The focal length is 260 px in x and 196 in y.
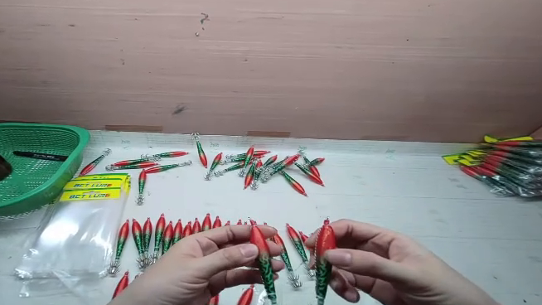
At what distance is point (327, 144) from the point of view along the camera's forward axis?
0.628m

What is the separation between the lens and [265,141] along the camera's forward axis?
59.0 cm

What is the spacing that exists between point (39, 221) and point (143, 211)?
17.4 centimetres

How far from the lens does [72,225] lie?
352 millimetres

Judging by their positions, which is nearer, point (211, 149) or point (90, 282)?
point (90, 282)

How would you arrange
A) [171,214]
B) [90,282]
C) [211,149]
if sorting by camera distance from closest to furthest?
[90,282]
[171,214]
[211,149]

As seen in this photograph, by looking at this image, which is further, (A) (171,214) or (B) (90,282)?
(A) (171,214)

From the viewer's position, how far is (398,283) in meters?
0.202

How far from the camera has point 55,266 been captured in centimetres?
31.0

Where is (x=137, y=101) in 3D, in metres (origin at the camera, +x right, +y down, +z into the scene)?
(-0.256, -0.132, 0.463)

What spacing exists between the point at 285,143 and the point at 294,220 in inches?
8.97

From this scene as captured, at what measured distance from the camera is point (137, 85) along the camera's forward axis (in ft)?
1.417

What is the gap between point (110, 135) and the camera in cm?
53.2

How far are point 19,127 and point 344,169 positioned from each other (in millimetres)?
698

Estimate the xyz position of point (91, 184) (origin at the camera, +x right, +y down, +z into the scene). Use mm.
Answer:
(-330, 79, 426)

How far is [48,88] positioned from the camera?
1.347 feet

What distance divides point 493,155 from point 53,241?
844 mm

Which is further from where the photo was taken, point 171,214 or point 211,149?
point 211,149

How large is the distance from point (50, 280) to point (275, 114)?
0.503 meters

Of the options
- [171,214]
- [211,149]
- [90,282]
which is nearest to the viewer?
[90,282]

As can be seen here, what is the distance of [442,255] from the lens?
1.511 feet

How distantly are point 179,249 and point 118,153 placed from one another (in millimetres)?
418

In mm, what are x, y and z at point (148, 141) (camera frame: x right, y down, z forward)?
(-279, -35, 554)
